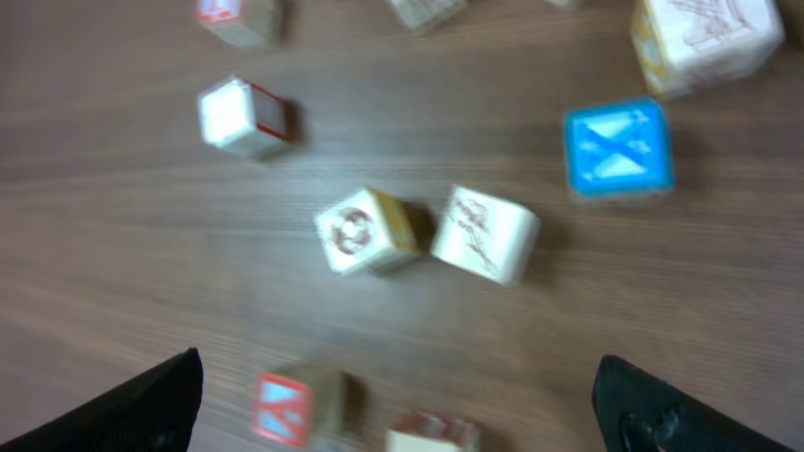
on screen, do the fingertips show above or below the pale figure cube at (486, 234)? The fingertips appear below the pale figure cube at (486, 234) in the frame.
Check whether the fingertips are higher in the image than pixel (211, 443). Yes.
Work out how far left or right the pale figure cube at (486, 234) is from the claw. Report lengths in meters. I'd say 0.034 m right.
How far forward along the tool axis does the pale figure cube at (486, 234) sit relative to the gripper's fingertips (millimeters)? Roughly 69 mm.
